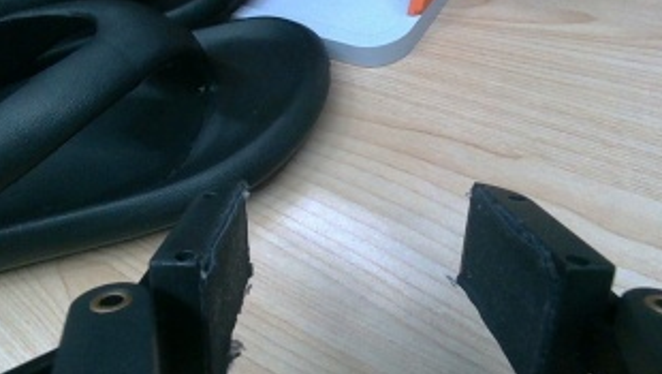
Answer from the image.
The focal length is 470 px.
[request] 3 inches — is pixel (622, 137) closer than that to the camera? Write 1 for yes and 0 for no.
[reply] 0
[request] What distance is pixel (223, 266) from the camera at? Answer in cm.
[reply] It's roughly 8.1 centimeters from the lens.
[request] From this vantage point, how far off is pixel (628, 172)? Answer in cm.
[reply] That's 17.7 centimeters.
